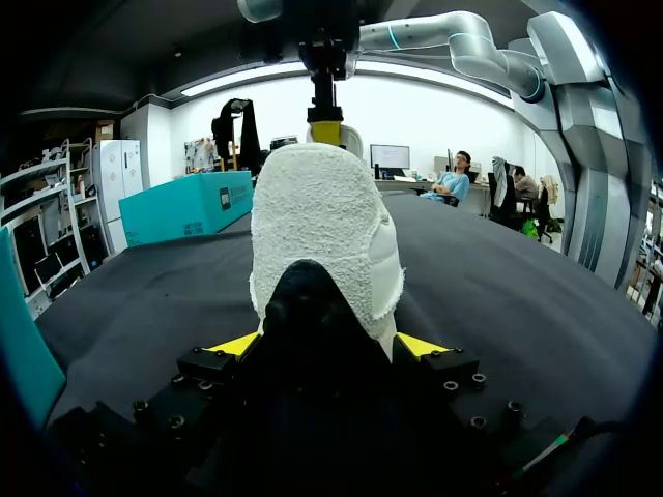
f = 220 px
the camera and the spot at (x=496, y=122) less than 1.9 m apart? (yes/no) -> no
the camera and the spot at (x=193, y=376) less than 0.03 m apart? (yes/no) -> no
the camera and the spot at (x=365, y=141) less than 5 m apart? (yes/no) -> yes
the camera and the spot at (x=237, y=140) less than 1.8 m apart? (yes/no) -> no
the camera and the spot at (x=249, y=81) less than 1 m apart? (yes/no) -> no
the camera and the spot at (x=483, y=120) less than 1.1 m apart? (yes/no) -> no
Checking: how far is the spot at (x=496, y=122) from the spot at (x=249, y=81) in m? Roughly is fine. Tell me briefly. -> The real-world distance between the spot at (x=496, y=122) and the spot at (x=249, y=81) is approximately 4.4 m.
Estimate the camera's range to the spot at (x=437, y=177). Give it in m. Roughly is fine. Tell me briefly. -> Measured from the camera, the spot at (x=437, y=177) is 2.8 m away.
